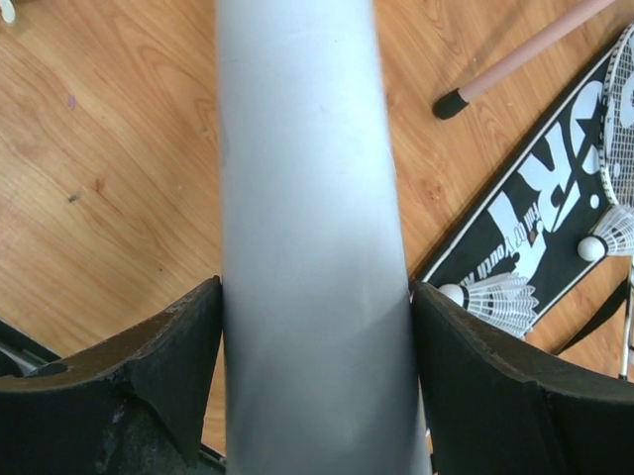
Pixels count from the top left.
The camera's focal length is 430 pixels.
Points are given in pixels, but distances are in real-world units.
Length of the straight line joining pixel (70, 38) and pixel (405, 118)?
0.244m
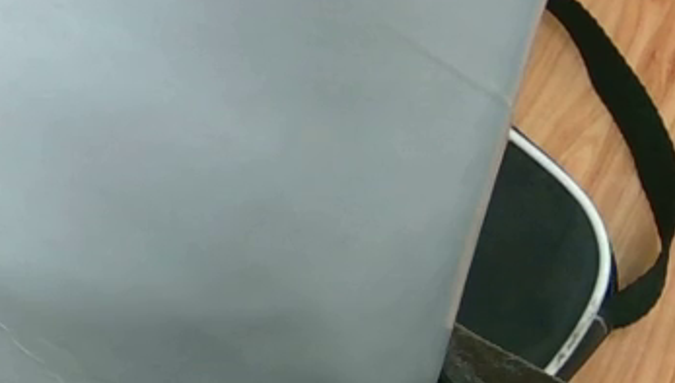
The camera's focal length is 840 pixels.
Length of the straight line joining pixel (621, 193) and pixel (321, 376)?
0.263m
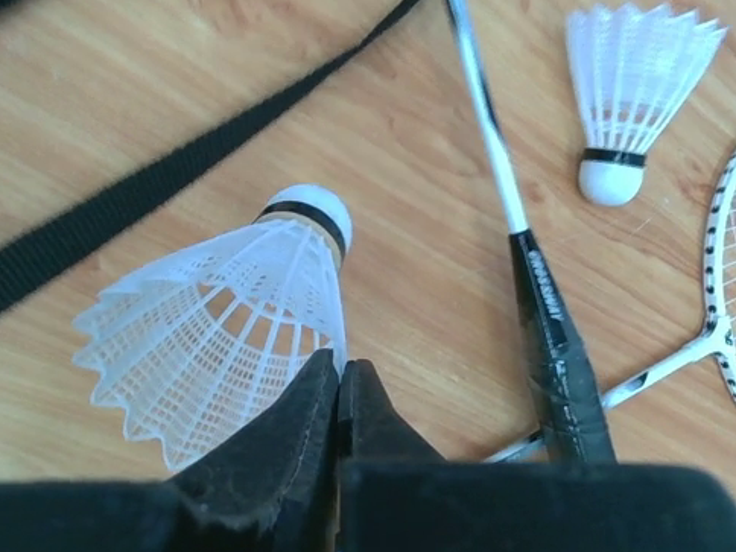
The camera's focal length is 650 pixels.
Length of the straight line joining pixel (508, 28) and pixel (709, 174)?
0.138m
